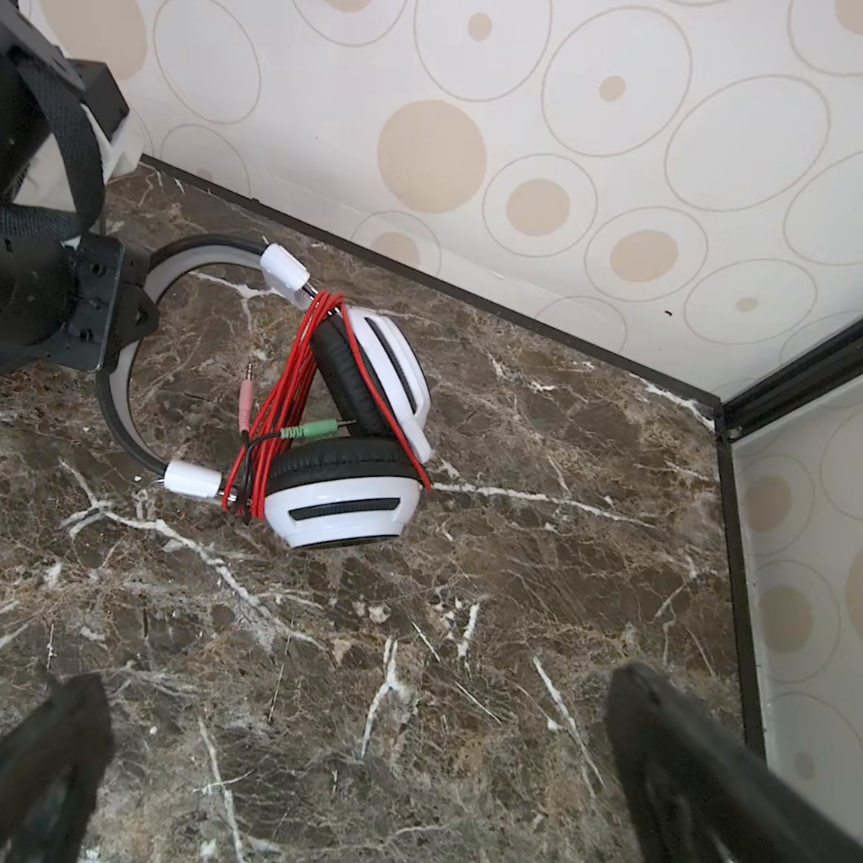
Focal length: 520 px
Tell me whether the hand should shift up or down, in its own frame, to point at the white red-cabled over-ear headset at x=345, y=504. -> Down
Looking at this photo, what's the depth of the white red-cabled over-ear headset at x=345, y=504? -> About 0.290 metres
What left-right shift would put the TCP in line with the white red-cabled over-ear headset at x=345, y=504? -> 0.007 metres left
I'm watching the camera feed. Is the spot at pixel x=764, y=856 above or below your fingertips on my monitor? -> Below
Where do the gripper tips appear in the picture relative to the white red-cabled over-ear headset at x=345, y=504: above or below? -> Below
